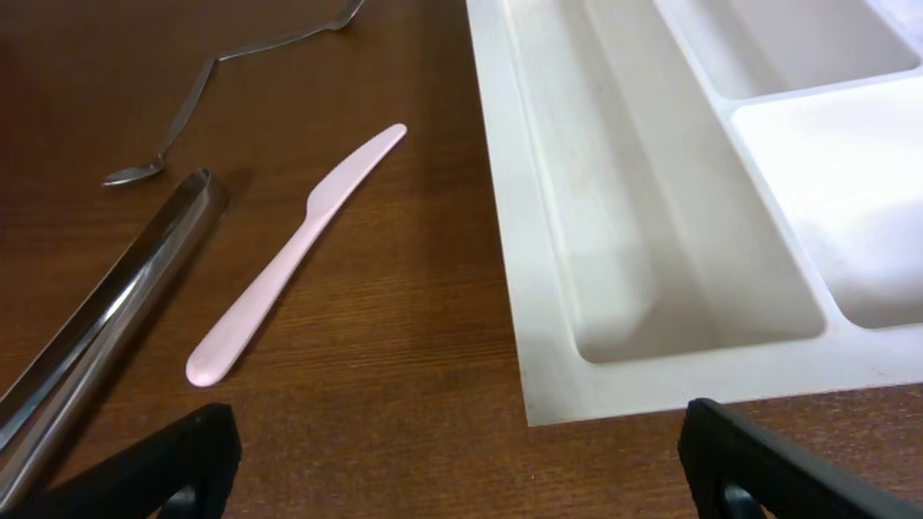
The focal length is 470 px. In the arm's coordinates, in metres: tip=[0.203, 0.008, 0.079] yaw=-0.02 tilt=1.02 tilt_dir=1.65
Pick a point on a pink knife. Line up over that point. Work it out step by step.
Pink knife: at (222, 345)
Spot straight below the gripper: (500, 484)
Error right in the picture ≈ -0.127 m
Error up in the picture ≈ 0.059 m
Picture right, in the arm's axes = (cos(yaw), sin(yaw)) = (cos(-0.02), sin(-0.02)) = (1.000, -0.020)
Picture up, in the arm's axes = (-sin(yaw), cos(yaw)) = (0.020, 1.000)
Move = error right * picture right + error up * picture up = -0.127 * (1.000, -0.020) + 0.059 * (0.020, 1.000) = (-0.126, 0.062) m
Goal = tip + move = (0.203, 0.008) + (-0.126, 0.062) = (0.077, 0.070) m
Distance to move = sqrt((-0.126)^2 + 0.062^2) = 0.140 m
Lined up before the move (within 0.02 m)? 0.140 >= 0.02, so no
